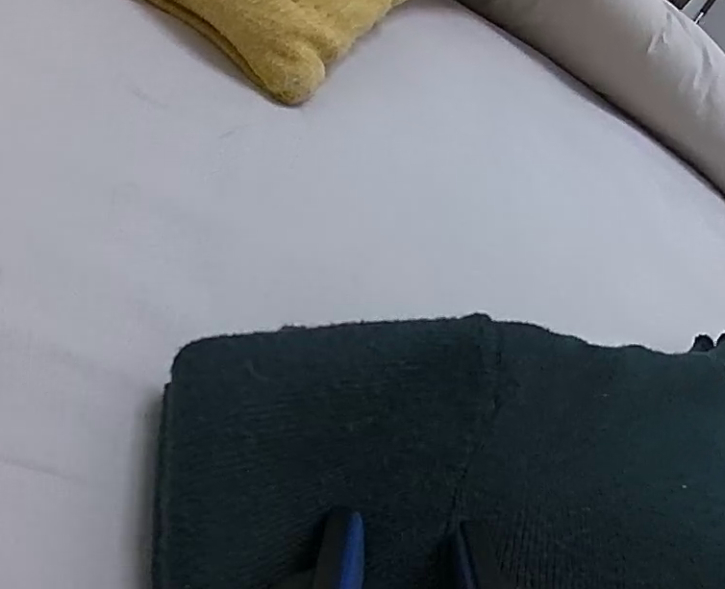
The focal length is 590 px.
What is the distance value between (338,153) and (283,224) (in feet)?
0.19

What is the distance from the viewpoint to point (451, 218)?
236 millimetres

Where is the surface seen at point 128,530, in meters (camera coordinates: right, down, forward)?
(-0.045, 0.043, 0.099)

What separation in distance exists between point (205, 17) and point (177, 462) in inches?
8.06

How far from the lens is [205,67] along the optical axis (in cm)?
22.7

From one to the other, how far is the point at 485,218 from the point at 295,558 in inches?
7.18

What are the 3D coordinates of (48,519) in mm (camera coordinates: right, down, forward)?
(-59, 39, 93)

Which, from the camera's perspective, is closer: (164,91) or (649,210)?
(164,91)

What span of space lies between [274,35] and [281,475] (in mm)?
188

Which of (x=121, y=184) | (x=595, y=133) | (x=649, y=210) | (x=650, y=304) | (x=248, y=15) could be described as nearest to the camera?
(x=121, y=184)

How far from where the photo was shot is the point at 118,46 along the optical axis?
20.9 centimetres

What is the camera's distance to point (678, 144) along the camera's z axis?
0.58 metres

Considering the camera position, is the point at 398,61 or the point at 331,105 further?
the point at 398,61

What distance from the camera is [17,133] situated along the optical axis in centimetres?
15.4

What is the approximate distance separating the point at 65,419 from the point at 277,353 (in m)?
0.05

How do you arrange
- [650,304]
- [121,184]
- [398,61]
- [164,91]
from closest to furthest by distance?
1. [121,184]
2. [164,91]
3. [650,304]
4. [398,61]

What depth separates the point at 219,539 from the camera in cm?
9.9

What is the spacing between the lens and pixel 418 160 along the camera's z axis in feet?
0.84

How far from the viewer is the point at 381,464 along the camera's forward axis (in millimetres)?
119

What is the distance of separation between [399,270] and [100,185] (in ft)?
0.33

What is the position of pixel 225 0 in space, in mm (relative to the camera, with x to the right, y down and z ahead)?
(-59, -128, 227)

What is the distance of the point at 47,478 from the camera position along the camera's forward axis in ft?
0.32

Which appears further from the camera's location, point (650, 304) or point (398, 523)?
point (650, 304)
